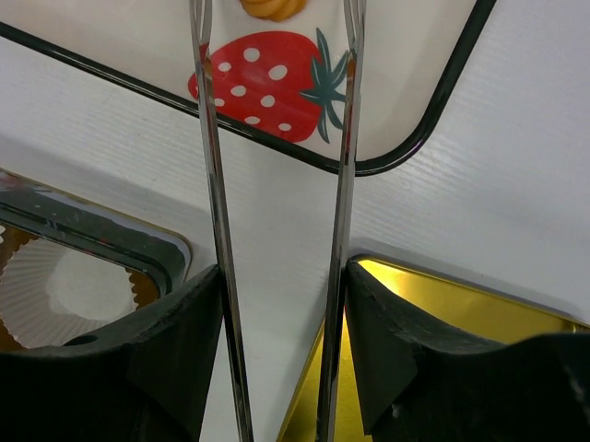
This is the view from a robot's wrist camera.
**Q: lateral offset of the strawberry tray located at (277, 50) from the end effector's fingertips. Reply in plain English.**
It comes to 0.4 centimetres left.

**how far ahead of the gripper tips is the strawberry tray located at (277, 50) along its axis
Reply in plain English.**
Around 11.2 centimetres forward.

